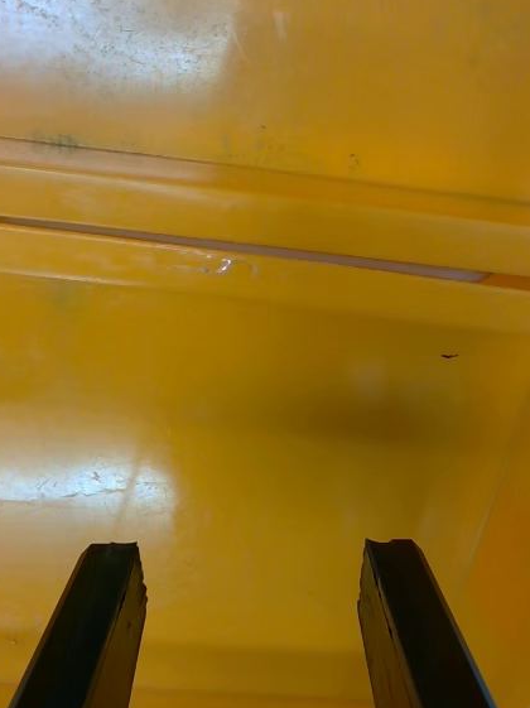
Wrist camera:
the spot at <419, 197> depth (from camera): 19.9 cm
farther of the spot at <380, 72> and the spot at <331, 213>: the spot at <380, 72>
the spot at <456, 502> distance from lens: 26.9 cm
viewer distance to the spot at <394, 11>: 17.8 cm
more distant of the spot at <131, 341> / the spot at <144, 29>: the spot at <131, 341>
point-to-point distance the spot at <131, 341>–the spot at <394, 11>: 17.0 cm
